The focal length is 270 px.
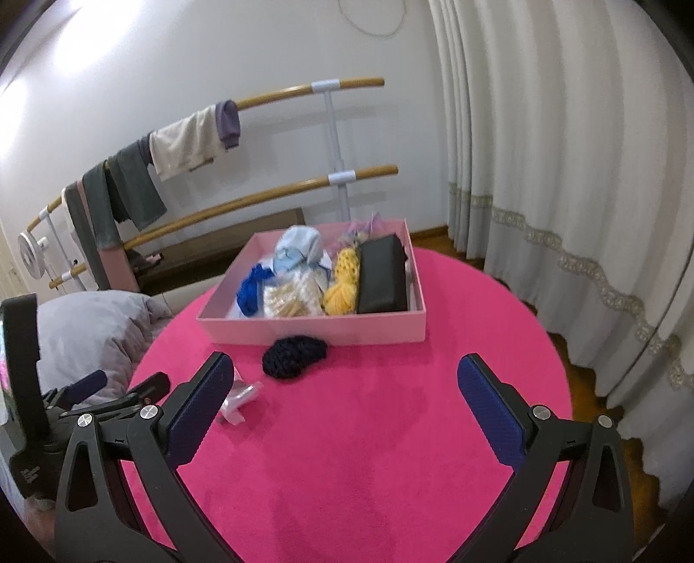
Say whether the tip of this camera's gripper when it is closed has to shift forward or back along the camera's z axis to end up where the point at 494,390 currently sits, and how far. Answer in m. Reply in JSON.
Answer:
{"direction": "back", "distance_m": 0.052}

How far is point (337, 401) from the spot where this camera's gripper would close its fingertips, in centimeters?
14.8

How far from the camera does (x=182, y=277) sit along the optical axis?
4.255 ft

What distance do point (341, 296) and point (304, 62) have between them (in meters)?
1.441

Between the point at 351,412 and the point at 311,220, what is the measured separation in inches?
60.55

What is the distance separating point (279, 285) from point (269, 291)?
0.016 meters

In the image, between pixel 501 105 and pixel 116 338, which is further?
pixel 501 105

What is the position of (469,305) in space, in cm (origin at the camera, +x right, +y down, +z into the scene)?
(16.8, 3.4, 33.1)

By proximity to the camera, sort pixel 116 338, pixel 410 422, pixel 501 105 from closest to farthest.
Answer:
pixel 410 422
pixel 116 338
pixel 501 105

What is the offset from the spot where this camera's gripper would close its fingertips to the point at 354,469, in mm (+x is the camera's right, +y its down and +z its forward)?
(8, 127, 60)

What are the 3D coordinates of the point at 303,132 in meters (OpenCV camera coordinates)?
(-0.231, -0.842, 1.361)

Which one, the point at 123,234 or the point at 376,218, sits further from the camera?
the point at 123,234

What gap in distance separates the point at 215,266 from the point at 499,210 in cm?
151.7

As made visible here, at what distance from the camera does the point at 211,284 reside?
52.42 inches

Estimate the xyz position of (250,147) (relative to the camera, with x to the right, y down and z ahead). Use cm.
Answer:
(-53.5, -75.8, 133.2)

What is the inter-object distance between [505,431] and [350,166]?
1656mm

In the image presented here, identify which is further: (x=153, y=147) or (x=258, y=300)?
(x=153, y=147)

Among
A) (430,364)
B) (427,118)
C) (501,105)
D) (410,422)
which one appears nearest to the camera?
(410,422)

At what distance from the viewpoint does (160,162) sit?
957 mm

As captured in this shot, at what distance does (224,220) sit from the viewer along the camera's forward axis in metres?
1.518

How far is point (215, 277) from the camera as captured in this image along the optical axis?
132.3 centimetres

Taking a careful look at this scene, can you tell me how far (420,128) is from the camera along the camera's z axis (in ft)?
4.863

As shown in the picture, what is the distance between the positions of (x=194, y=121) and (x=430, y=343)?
127.0 centimetres

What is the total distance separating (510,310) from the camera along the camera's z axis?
0.309 m

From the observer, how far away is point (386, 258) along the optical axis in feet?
1.168

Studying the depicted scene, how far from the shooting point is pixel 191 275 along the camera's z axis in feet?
4.297

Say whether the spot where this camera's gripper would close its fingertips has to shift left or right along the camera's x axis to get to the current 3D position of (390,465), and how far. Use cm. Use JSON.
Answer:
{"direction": "right", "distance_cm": 3.9}
